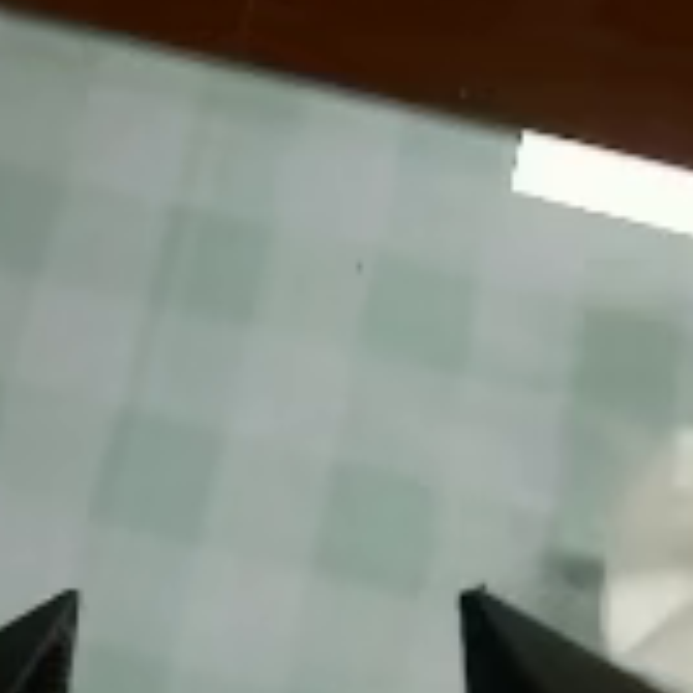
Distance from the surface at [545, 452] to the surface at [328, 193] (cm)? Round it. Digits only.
12
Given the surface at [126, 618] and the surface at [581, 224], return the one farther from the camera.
surface at [581, 224]
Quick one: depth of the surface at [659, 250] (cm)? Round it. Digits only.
46
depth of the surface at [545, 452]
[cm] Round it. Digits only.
43
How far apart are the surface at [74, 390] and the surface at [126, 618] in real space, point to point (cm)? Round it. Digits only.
8
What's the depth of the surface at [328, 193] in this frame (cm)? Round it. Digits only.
44
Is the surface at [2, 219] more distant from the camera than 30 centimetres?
Yes.
